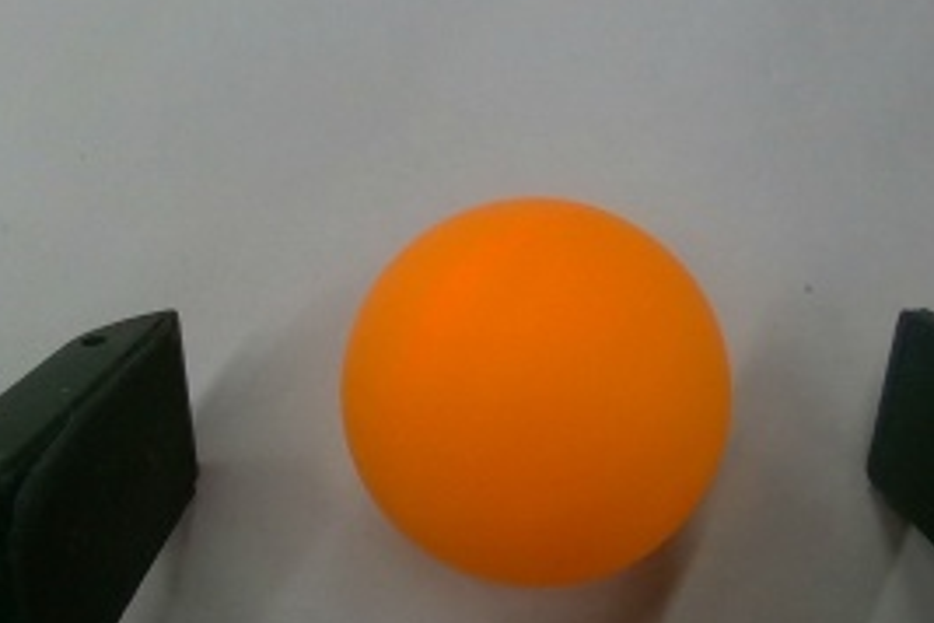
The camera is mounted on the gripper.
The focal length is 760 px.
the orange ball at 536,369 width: 37 mm.
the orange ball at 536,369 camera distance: 65 mm.
